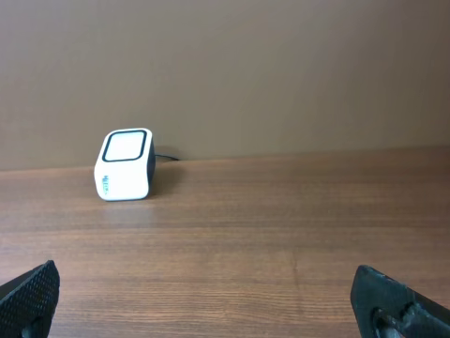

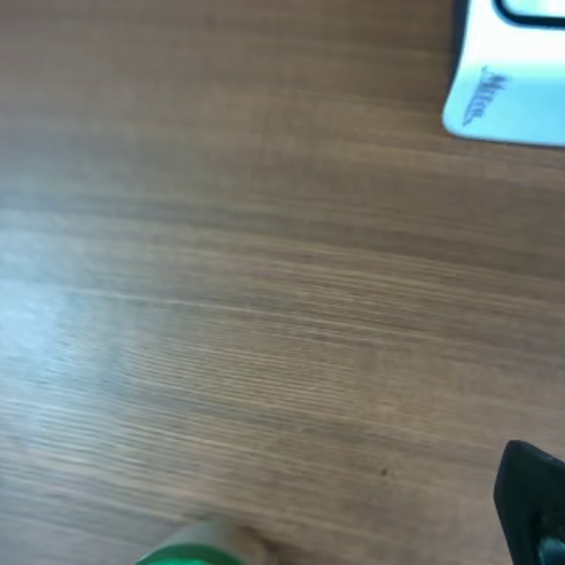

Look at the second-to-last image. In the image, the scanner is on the left.
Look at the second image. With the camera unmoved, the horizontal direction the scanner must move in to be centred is left.
